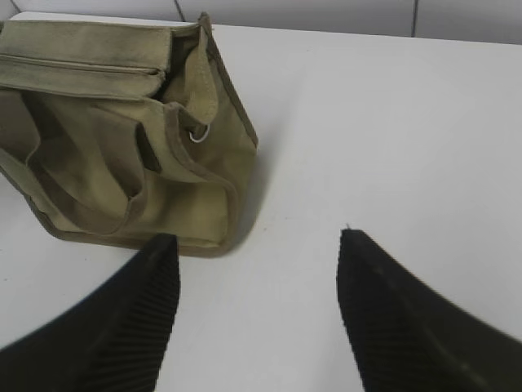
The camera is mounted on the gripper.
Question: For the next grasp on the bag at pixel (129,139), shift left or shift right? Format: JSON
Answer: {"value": "left"}

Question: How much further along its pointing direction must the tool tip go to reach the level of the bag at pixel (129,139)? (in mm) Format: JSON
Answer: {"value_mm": 185}

